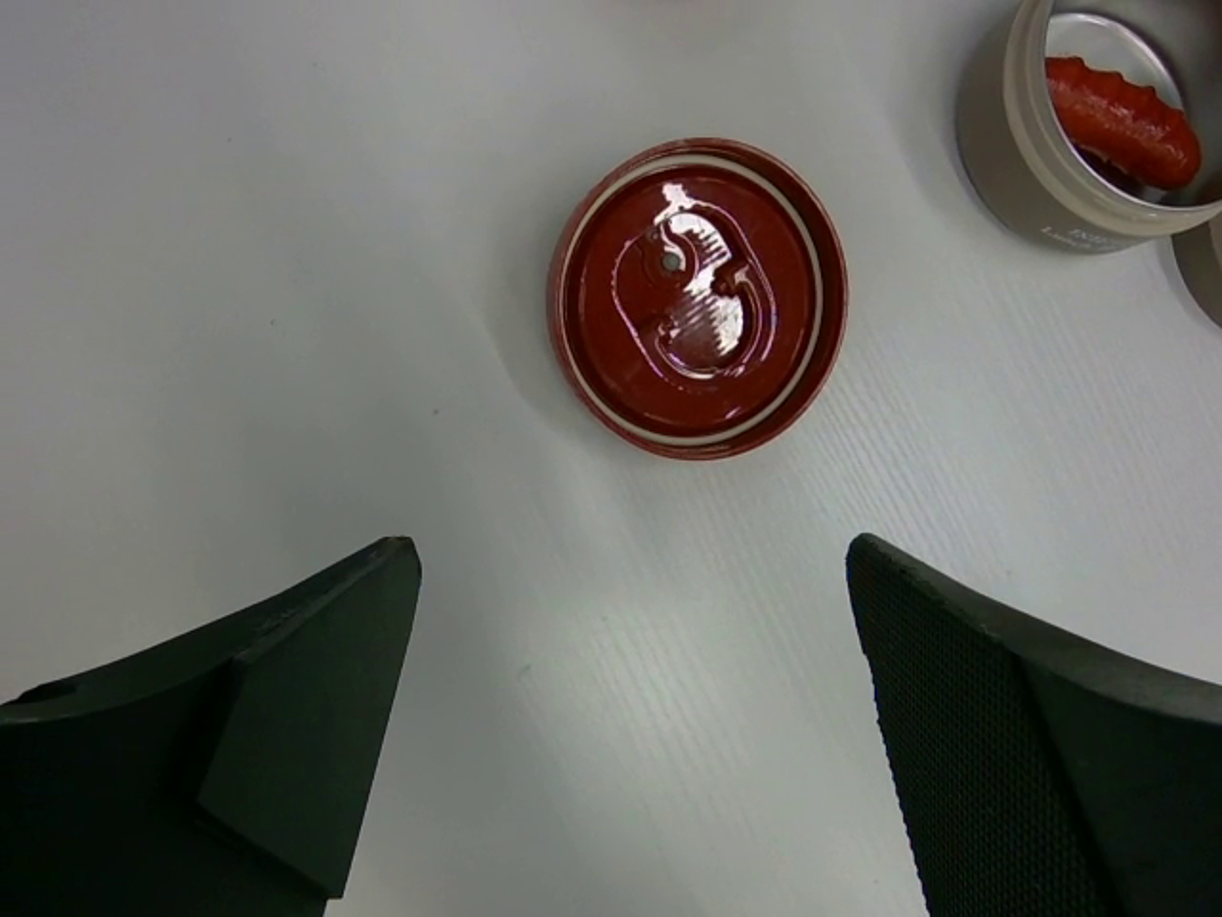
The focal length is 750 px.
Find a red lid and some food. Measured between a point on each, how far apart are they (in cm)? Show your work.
Red lid: at (697, 295), depth ≈ 28.4 cm
Food: at (1114, 119), depth ≈ 29.9 cm
Gap in the image plane ≈ 18.7 cm
Depth gap = 29.9 − 28.4 = 1.5 cm
Total distance = √(gap in the image plane² + depth gap²) = √(18.7² + 1.5²) = 18.8 cm
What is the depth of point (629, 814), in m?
0.296
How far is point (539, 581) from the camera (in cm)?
29.4
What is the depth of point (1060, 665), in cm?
8.2
